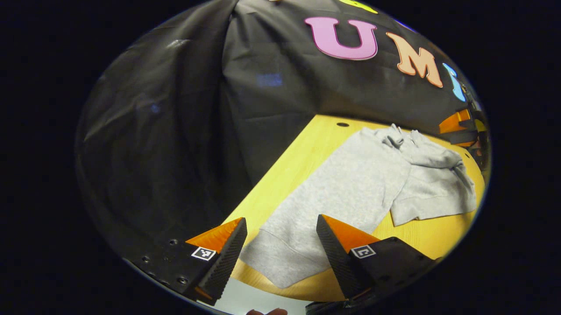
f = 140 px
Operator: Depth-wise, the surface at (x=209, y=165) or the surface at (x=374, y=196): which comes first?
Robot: surface at (x=374, y=196)
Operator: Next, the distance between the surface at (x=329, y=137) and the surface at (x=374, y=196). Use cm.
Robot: 27.6
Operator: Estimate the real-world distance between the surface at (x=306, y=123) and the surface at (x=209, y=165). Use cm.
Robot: 48.7
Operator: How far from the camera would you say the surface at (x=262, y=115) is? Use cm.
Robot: 62.2
